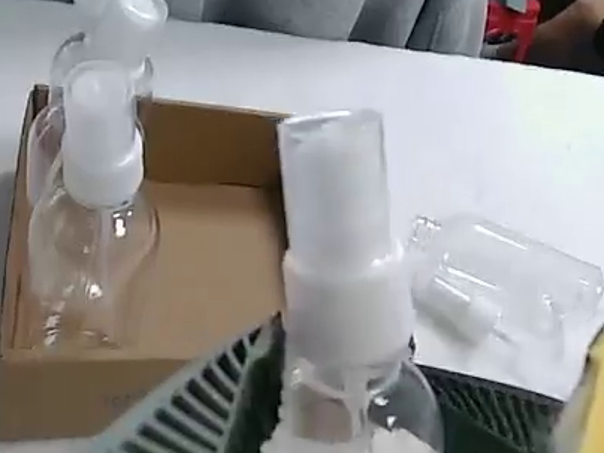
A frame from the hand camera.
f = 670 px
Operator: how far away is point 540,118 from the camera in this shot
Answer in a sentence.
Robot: The z-distance from the camera to point 540,118 is 506mm.
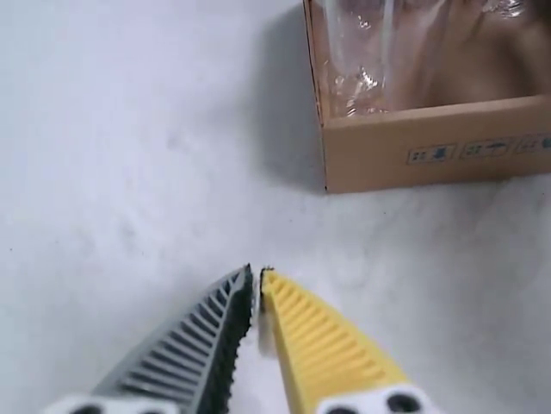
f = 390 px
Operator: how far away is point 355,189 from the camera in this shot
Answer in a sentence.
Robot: The z-distance from the camera to point 355,189 is 182mm.
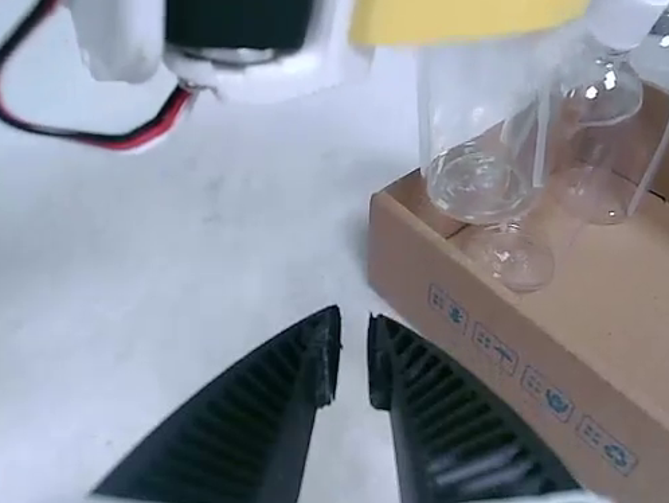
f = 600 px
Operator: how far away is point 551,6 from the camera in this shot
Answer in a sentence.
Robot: The z-distance from the camera to point 551,6 is 122mm.
